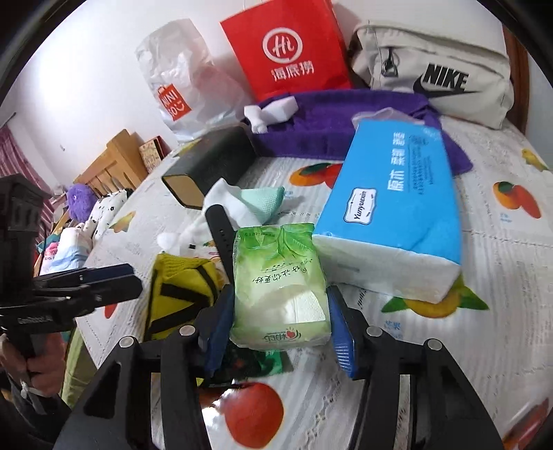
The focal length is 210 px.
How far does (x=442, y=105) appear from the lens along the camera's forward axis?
24.5 cm

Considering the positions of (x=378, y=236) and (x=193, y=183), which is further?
(x=193, y=183)

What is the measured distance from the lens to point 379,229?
102mm

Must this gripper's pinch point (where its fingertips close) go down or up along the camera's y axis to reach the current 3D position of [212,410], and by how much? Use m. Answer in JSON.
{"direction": "down", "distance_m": 0.091}

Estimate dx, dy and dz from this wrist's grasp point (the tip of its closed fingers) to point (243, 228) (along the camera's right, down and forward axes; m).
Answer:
(-0.026, -0.041, 0.008)

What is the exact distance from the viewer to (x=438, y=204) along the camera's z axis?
97 millimetres

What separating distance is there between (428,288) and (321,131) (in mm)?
207

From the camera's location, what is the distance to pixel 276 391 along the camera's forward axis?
11.3cm

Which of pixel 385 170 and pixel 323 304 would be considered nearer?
pixel 323 304

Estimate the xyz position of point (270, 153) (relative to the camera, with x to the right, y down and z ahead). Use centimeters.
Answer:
(-1.6, -11.9, 29.4)

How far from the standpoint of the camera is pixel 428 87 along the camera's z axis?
234 mm

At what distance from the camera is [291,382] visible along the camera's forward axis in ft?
0.376

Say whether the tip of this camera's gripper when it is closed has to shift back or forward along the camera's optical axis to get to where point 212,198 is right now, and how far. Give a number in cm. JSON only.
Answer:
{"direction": "forward", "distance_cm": 8.2}

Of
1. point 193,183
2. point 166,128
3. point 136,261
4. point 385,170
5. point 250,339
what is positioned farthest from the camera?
point 166,128

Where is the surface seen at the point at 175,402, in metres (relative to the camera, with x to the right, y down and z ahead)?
(-0.030, 0.047, 0.040)

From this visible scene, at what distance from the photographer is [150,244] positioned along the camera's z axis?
0.263 meters

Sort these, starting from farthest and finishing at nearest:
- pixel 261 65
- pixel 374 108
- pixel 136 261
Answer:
pixel 261 65, pixel 374 108, pixel 136 261

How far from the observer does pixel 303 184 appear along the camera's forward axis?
0.237 meters

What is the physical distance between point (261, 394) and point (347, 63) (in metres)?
0.522

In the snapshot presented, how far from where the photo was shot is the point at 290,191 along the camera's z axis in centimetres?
23.5

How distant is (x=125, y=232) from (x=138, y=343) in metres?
0.347

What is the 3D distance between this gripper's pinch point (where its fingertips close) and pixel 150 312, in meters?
0.113

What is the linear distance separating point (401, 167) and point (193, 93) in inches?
18.04

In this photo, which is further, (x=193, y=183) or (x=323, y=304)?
(x=193, y=183)

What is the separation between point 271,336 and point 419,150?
16.1 centimetres

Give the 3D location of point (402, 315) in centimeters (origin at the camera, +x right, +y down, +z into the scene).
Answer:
(8.1, 5.3, 11.9)

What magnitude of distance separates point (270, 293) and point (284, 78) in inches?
18.12
